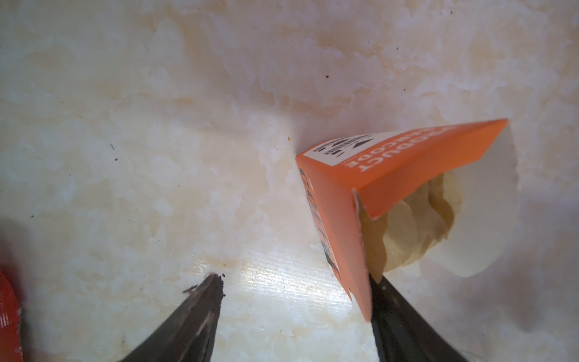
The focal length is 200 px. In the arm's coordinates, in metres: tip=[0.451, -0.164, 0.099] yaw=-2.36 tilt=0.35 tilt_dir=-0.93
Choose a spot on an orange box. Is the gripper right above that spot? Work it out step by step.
Orange box: at (371, 169)
Where the gripper would land: (285, 221)
Offset right in the image ~ 0.026 m
Offset up in the image ~ 0.055 m
Image right, in the arm's axes = (cos(yaw), sin(yaw)) = (cos(-2.36), sin(-2.36)) = (-0.710, -0.704)
Image up, in the arm's axes = (-sin(yaw), cos(yaw)) = (0.704, -0.710)
Move = offset right * image right + offset up * image up = 0.026 * (-0.710, -0.704) + 0.055 * (0.704, -0.710) = (0.020, -0.057) m
Target = tip + move = (0.451, -0.164) + (0.020, -0.057) = (0.471, -0.221) m
Length of the move = sqrt(0.020**2 + (-0.057)**2) = 0.060 m
Lined up (within 0.02 m)? 0.060 >= 0.02, so no
